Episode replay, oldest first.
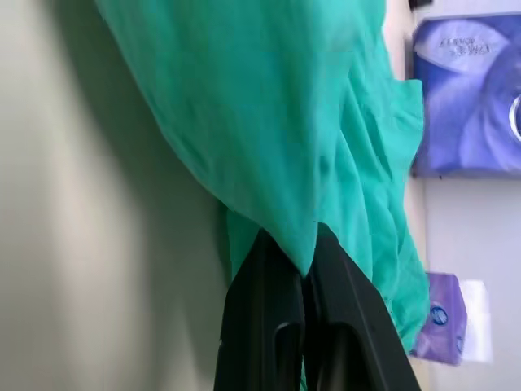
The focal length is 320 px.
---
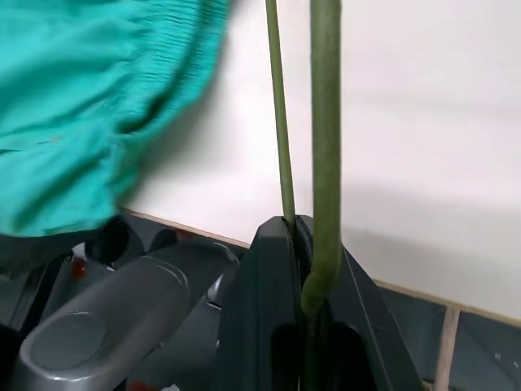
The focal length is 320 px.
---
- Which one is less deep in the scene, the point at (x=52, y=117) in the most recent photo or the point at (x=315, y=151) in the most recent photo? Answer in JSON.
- {"result": "point at (x=315, y=151) in the most recent photo"}
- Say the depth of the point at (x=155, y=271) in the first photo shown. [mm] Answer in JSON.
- {"result_mm": 91}
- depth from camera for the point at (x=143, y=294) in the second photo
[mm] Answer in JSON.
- {"result_mm": 339}
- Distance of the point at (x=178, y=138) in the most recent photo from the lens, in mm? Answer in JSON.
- {"result_mm": 176}
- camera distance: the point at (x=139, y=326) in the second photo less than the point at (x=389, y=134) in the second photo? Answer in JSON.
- {"result": false}
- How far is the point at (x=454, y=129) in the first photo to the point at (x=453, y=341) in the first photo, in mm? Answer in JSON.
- {"result_mm": 298}
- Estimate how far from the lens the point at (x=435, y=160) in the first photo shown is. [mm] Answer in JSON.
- {"result_mm": 481}
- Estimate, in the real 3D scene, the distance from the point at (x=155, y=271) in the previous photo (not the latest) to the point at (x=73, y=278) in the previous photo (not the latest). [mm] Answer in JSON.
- {"result_mm": 21}
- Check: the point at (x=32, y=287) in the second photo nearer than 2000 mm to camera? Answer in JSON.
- {"result": true}
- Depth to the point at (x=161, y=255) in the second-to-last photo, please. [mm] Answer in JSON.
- {"result_mm": 92}
